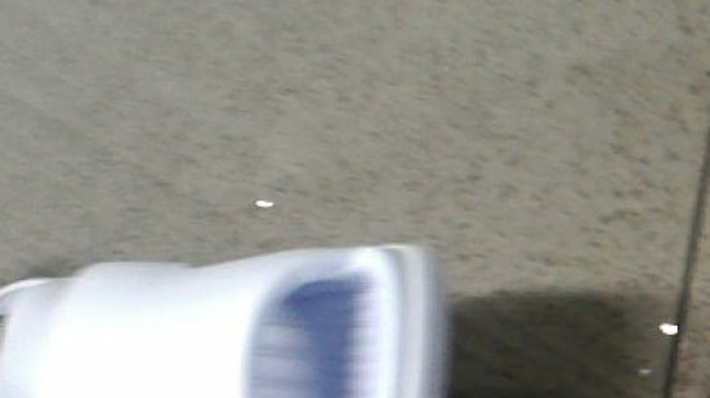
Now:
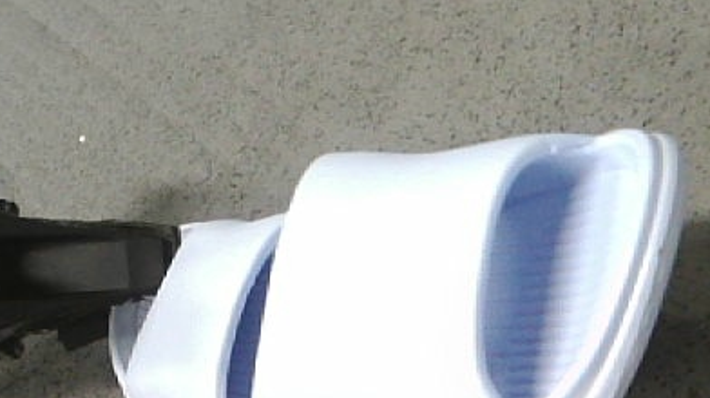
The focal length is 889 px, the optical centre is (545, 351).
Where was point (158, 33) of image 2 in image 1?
[37, 87]
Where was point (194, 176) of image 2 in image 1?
[79, 244]
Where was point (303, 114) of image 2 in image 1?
[179, 170]
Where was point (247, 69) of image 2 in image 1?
[123, 122]
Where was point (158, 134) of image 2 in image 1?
[43, 200]
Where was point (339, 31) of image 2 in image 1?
[208, 74]
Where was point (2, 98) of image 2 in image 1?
out of view
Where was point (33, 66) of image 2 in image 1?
out of view
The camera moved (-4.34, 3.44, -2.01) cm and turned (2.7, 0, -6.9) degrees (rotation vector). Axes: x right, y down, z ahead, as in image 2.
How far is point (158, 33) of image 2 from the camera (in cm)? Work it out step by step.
Match in image 1: (37, 87)
Lens distortion: small
With the camera's turn undone = (37, 87) rotated by (-2.7, 0, 6.9) degrees = (77, 74)
Disparity in x = 77 − 158 = -81 px
Pixels from centre = 77 − 545 = -468 px
Depth = (focal length × move right − pixels from centre × move ahead) ÷ disparity = (889 × (-4.34) − (-468) × (-2.01)) ÷ (-81) = (-3858.26 − 940.68) ÷ (-81) = -4798.94 ÷ (-81) = 59.2 cm
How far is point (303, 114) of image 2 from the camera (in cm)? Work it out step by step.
Match in image 1: (179, 170)
Lens distortion: small
With the camera's turn undone = (179, 170) rotated by (-2.7, 0, 6.9) degrees = (204, 171)
Disparity in x = 204 − 303 = -99 px
Pixels from centre = 204 − 545 = -341 px
Depth = (focal length × move right − pixels from centre × move ahead) ÷ disparity = (889 × (-4.34) − (-341) × (-2.01)) ÷ (-99) = (-3858.26 − 685.41) ÷ (-99) = -4543.67 ÷ (-99) = 45.9 cm
